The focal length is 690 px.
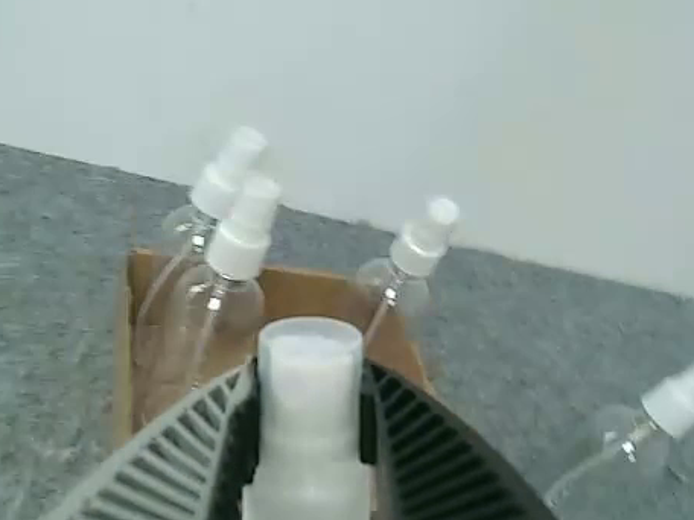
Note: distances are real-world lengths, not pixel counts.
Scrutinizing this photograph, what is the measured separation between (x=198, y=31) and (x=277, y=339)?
0.433 m

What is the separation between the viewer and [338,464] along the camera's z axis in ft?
0.409

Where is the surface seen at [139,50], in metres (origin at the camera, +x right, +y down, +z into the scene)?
(-0.154, -0.155, 0.515)

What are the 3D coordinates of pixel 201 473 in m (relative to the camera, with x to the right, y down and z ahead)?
(-0.020, 0.029, 0.093)

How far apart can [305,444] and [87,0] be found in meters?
0.457

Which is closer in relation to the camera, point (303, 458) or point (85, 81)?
point (303, 458)

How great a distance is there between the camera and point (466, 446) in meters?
0.099

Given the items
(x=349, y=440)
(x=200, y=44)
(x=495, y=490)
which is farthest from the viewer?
(x=200, y=44)

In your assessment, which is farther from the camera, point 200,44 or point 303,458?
point 200,44

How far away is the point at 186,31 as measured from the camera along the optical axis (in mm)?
507

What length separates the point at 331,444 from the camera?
12.3cm

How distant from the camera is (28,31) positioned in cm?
50.0

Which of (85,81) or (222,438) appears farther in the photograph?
(85,81)

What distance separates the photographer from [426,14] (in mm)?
522

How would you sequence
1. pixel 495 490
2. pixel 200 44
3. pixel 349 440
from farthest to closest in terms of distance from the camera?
1. pixel 200 44
2. pixel 349 440
3. pixel 495 490

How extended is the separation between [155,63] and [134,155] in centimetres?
8.7

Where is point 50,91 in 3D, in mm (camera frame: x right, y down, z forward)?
(-228, -130, 537)

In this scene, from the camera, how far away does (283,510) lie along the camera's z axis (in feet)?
0.413

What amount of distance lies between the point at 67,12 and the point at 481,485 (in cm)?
49.9

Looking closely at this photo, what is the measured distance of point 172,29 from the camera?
1.655ft

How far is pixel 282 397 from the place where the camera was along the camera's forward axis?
0.121m

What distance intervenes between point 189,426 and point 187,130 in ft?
1.606
